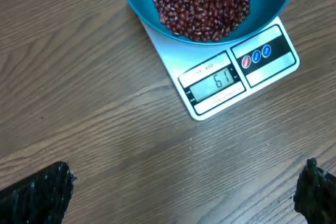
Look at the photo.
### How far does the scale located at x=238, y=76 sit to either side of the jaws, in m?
right 0.061

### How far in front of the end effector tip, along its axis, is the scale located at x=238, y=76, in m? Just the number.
0.200

